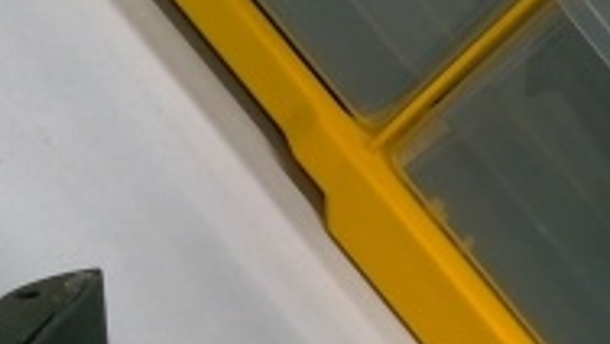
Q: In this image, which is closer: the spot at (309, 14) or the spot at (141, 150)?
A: the spot at (141, 150)
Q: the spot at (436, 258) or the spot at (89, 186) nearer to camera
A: the spot at (89, 186)
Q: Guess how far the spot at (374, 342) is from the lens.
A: 20.1 centimeters
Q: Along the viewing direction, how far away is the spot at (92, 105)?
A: 19.0 centimeters
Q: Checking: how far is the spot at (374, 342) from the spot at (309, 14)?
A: 10.0 centimeters
